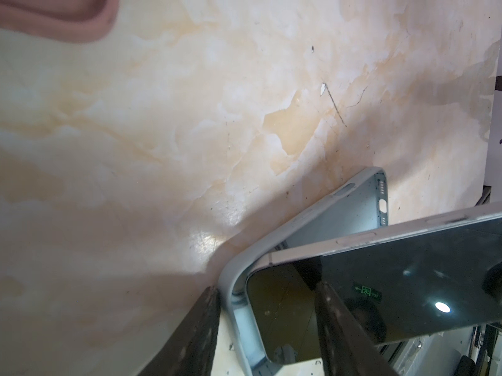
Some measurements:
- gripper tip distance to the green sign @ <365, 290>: 4.9 cm
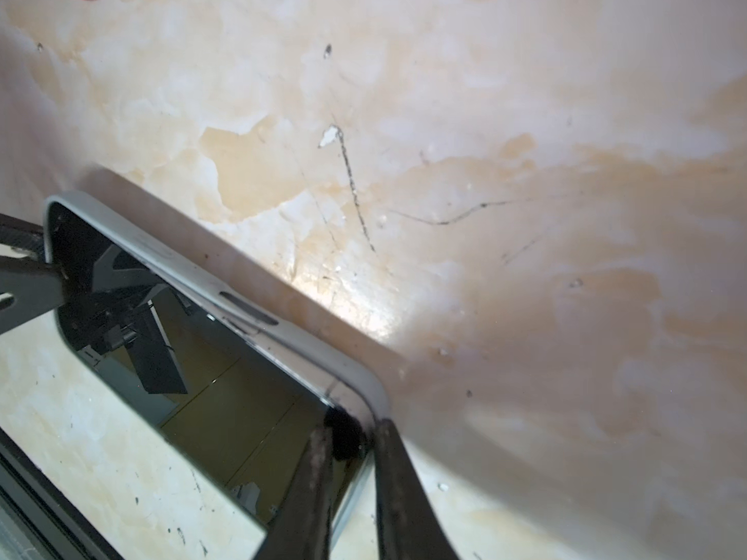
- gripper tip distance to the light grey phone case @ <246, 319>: 4.4 cm
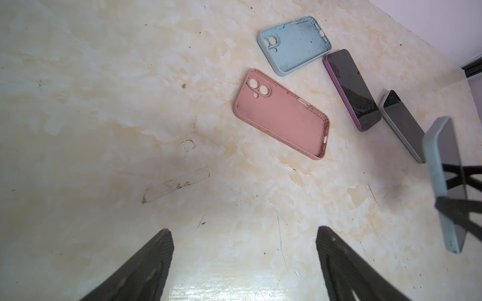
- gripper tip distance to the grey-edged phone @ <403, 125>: 41.6 cm
